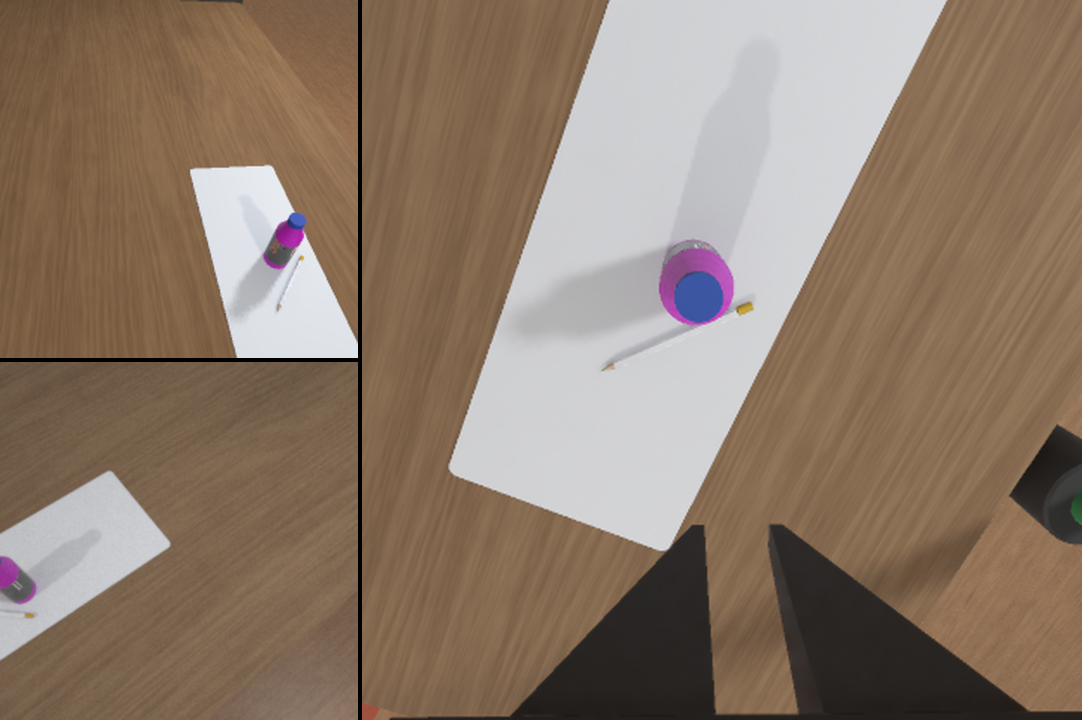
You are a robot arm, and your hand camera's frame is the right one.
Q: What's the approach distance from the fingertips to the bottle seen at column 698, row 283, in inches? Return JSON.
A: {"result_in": 9.3}
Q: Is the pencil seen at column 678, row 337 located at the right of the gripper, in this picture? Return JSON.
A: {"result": false}
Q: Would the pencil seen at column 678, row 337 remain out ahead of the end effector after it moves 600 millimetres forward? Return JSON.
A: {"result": false}
